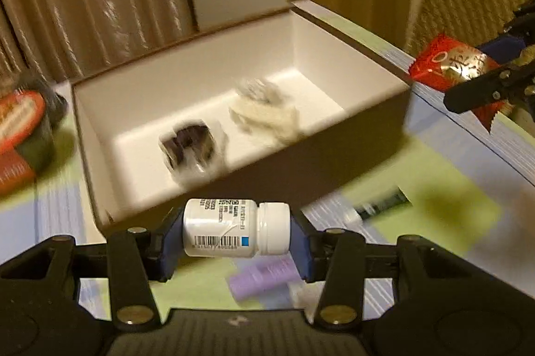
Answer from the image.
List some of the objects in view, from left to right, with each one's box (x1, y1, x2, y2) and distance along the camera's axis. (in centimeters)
1. brown cardboard box: [73, 7, 410, 235], 45.9 cm
2. purple tube: [227, 256, 301, 301], 29.3 cm
3. white snack in wrapper: [230, 98, 299, 142], 43.4 cm
4. small black tube: [355, 188, 409, 221], 34.4 cm

